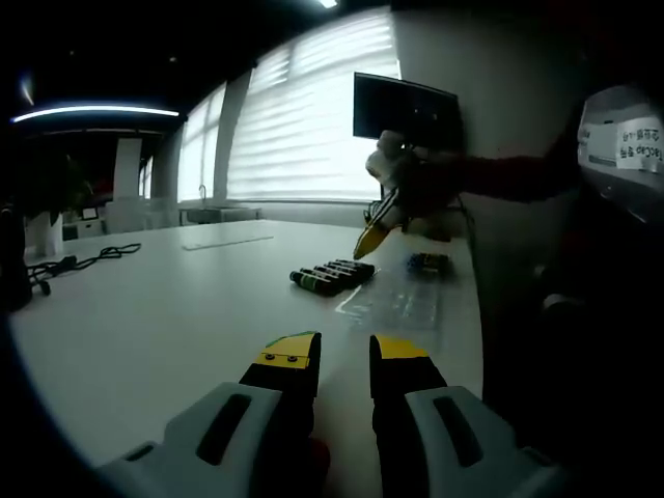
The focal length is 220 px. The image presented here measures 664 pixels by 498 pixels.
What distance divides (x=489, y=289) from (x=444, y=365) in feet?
4.33

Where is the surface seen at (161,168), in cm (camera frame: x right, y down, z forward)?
(-459.3, -210.0, 398.1)

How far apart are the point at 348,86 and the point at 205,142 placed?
271.8 centimetres

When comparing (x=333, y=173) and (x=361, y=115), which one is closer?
(x=361, y=115)

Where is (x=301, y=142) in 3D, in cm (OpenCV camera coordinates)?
(-34.6, -97.8, 181.5)

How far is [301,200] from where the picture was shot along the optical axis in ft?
6.19

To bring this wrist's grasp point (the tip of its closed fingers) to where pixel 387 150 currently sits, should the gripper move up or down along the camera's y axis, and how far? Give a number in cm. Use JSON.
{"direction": "up", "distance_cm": 20.9}

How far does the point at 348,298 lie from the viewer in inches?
11.74

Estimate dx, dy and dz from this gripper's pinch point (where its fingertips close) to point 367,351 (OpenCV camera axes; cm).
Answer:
(2.7, 3.5, 4.7)

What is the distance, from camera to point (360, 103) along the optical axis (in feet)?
3.45

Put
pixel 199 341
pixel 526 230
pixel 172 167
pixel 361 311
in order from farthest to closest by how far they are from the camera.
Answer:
pixel 172 167, pixel 526 230, pixel 361 311, pixel 199 341

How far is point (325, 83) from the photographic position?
63.08 inches

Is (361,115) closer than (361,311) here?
No

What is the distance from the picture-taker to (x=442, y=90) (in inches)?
40.39

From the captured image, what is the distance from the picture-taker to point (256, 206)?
7.268 ft

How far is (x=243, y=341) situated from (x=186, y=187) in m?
4.54

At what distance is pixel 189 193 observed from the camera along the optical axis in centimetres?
333.3

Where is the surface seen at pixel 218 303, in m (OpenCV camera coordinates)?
(-0.170, 0.075, 0.269)

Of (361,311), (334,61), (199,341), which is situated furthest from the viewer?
(334,61)

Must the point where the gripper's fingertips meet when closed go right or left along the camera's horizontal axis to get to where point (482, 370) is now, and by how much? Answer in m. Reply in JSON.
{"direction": "right", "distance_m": 0.112}

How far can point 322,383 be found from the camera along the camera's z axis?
0.13 metres

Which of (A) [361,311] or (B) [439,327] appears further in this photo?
(A) [361,311]

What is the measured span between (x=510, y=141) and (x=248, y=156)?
2.54 metres

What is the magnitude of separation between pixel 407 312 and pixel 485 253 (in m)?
1.19

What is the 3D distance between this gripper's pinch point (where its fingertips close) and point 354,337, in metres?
0.08

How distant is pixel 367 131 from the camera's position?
3.641 ft

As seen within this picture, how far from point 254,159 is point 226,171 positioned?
2.126 ft
